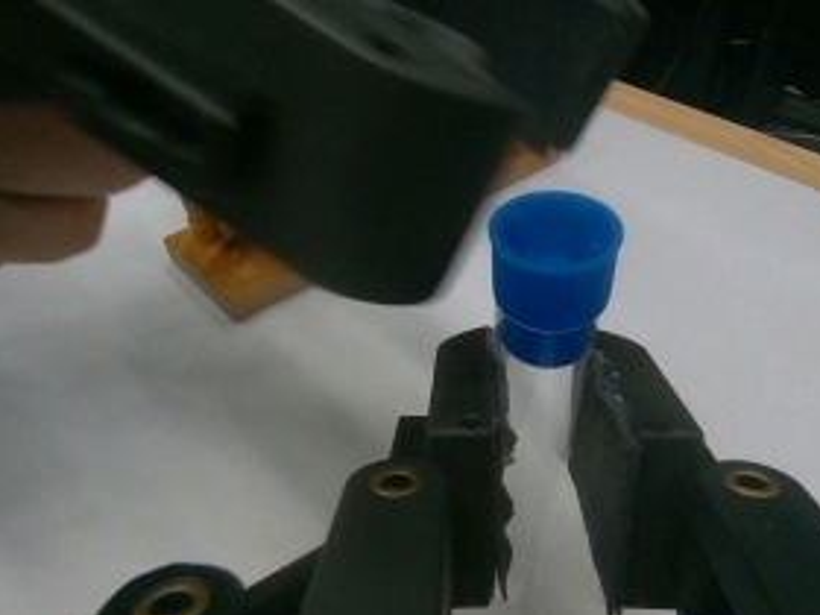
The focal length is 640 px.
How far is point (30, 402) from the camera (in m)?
0.26
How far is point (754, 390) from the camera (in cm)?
28.0
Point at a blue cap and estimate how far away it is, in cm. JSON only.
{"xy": [554, 226], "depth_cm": 6.9}
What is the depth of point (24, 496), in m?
0.23
